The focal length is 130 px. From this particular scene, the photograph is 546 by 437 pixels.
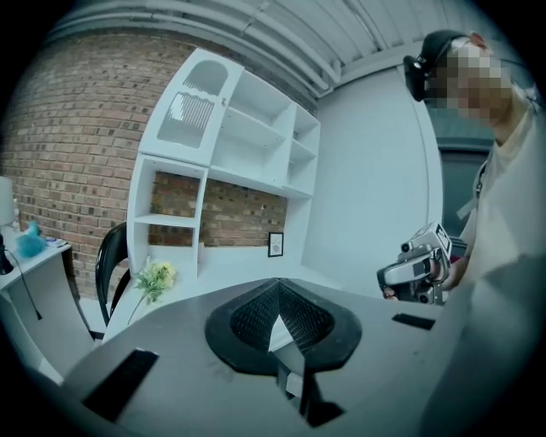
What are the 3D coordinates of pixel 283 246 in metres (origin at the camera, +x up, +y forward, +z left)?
(-0.249, 1.071, -0.074)

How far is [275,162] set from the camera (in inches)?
30.25

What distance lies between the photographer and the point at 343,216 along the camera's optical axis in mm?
694

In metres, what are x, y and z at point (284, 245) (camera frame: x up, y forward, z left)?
(-0.241, 1.066, -0.081)

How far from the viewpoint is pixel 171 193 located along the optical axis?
623 mm

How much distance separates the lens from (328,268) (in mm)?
735

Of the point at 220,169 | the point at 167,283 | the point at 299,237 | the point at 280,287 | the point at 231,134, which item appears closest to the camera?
the point at 280,287

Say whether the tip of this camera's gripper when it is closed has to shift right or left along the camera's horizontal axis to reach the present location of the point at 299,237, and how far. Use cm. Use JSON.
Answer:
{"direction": "right", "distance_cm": 17.3}

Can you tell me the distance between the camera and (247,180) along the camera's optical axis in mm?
649

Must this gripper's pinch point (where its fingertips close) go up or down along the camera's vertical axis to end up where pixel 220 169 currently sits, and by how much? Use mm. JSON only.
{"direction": "up", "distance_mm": 259}

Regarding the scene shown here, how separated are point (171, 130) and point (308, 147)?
88.3 cm

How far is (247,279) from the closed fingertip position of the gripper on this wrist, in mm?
570

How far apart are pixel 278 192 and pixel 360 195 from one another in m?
0.510

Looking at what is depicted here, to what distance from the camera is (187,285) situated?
42.9 cm

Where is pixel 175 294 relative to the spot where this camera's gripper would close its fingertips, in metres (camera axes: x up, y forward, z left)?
(-0.227, 0.247, 0.369)

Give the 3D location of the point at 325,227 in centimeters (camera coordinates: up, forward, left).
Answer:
(-6.7, 78.2, -32.0)

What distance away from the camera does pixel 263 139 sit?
0.751 m

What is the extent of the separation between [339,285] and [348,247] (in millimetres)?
228

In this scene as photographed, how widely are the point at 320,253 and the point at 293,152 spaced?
0.718 metres

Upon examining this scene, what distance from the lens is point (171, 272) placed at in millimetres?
380

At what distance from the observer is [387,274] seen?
0.461ft

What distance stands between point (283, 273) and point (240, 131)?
0.897 m

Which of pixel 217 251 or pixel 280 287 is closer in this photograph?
pixel 280 287

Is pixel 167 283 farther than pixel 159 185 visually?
No

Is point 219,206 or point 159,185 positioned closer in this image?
point 159,185

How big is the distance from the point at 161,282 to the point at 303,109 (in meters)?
1.199

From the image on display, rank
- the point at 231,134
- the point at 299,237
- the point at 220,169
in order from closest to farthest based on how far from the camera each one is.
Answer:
the point at 220,169 < the point at 231,134 < the point at 299,237
